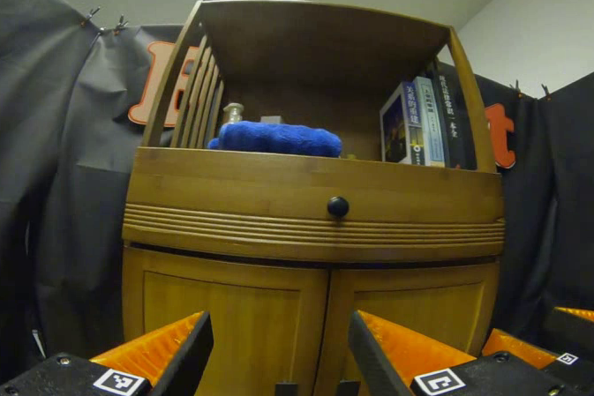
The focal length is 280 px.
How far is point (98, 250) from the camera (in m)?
0.57
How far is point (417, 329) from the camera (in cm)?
30.0
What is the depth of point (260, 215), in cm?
31.8
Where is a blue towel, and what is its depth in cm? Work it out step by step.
Position in the image: (276, 138)
Edges: (219, 134), (341, 142)
Size in pixels = √((341 - 219)² + (142 - 134)²) = 122 px
True size ≈ 17.2 cm
Distance = focal length · true size / size in pixels = 280 · 17.2 / 122 = 39.5 cm
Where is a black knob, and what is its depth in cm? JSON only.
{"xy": [339, 205], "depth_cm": 30.9}
